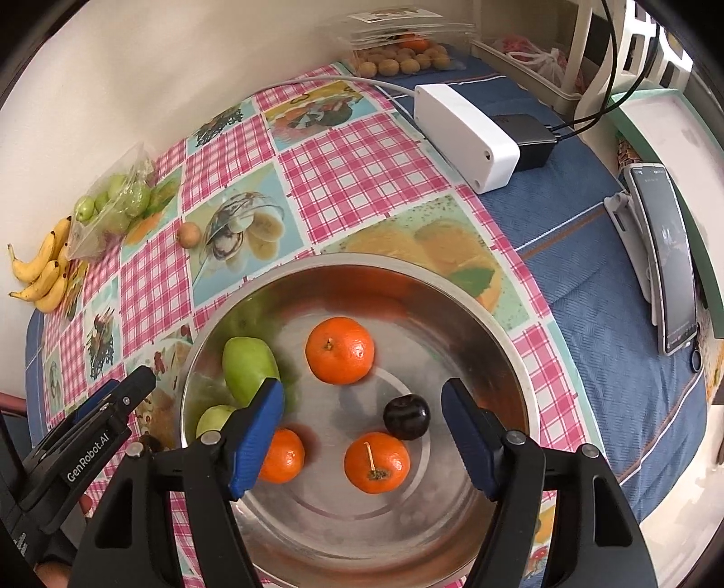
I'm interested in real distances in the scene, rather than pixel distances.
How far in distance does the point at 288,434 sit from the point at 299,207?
0.583ft

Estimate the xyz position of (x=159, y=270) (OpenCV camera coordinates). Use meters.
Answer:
(-0.214, -0.043, 0.237)

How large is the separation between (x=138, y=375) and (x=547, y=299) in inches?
11.36

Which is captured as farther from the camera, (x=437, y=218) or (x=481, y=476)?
(x=437, y=218)

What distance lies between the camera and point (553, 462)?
6.1 centimetres

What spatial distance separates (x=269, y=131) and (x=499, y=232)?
0.266m

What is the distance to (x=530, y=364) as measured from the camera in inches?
6.18

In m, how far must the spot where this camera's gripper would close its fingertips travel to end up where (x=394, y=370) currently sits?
0.048

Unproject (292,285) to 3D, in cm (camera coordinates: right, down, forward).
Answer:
(-4.3, -1.6, 17.3)

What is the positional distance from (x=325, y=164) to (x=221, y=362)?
191mm

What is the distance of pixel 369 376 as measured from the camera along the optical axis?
17.5 cm

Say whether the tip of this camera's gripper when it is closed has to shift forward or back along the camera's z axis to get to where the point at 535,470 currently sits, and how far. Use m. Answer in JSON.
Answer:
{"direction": "back", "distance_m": 0.075}

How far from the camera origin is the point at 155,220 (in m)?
0.258

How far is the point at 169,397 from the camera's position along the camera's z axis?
198 mm

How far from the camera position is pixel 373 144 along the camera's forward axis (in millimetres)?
227

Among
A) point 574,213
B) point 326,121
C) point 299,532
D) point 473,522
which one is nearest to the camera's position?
point 473,522

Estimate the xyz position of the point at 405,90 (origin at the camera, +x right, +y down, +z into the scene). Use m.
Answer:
(0.047, -0.228, 0.217)

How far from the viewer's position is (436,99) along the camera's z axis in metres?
0.175

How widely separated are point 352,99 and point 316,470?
36.0 cm

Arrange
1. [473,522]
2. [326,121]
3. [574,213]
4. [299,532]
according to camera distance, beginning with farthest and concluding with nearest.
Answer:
1. [326,121]
2. [574,213]
3. [299,532]
4. [473,522]

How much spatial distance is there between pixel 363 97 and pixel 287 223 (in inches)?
7.28

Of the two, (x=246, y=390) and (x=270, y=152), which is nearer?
(x=246, y=390)

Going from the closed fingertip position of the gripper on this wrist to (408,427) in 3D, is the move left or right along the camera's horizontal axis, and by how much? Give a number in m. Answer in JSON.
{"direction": "right", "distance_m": 0.026}

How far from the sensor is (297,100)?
0.276 m

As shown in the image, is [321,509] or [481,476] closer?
[481,476]

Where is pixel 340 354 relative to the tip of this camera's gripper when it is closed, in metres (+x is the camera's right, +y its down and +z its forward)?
(-0.012, -0.013, 0.019)

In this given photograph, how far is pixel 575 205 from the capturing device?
0.587 feet
